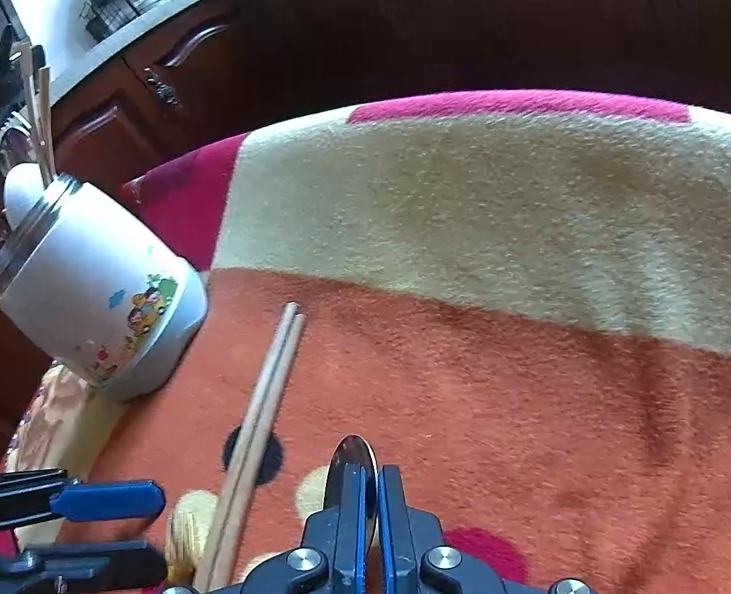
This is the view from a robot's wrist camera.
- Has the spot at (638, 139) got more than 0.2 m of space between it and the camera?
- No.
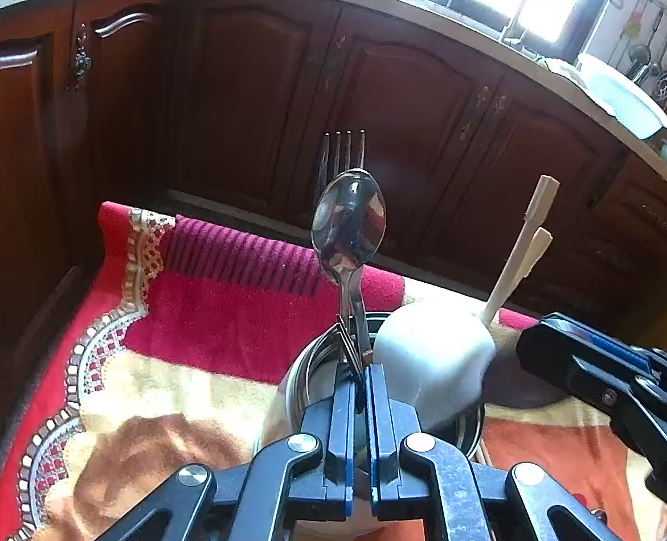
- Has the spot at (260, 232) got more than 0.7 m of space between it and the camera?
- Yes.
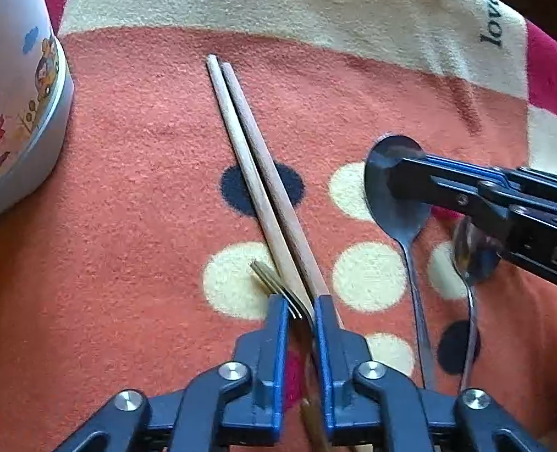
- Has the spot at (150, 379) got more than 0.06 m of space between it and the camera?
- Yes.
